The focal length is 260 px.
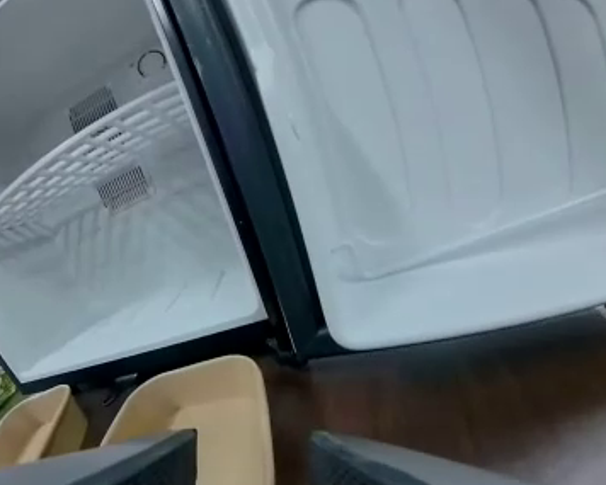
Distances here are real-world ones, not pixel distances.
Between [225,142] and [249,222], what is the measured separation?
0.049m

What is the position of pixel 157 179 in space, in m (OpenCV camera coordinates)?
(-0.227, -0.111, 0.379)

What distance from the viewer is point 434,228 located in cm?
15.5

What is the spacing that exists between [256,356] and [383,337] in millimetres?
168

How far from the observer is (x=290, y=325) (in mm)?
175

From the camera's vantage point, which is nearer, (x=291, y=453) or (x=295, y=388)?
(x=291, y=453)

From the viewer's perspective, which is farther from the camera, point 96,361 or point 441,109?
point 96,361

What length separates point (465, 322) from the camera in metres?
0.114

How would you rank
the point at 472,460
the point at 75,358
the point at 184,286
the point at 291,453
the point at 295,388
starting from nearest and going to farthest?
the point at 472,460 < the point at 291,453 < the point at 295,388 < the point at 75,358 < the point at 184,286

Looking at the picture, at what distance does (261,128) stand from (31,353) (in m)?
0.418

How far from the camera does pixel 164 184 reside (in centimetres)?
38.1

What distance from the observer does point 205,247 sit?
406mm

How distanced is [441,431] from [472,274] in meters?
0.098

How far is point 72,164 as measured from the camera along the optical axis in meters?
0.225

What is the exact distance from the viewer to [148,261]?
39.6 centimetres

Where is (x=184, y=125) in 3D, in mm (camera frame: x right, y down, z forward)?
(-139, -152, 297)

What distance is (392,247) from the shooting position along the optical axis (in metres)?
0.159

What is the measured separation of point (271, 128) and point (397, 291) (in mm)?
114

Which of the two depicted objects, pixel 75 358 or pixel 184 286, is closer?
pixel 75 358

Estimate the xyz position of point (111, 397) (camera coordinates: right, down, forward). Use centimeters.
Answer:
(-21.6, 16.7, 20.3)

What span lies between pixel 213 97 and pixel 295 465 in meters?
0.224

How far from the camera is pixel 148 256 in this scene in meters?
0.395

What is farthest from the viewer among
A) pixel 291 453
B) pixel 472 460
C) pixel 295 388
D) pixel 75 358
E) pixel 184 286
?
pixel 184 286
